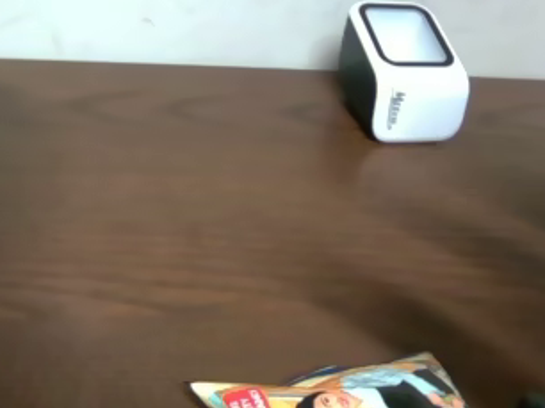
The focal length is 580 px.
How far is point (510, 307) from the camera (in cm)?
35.9
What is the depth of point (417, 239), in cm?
40.4
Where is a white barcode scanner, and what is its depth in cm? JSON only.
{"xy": [403, 73], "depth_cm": 47.5}
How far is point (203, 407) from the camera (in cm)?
28.2
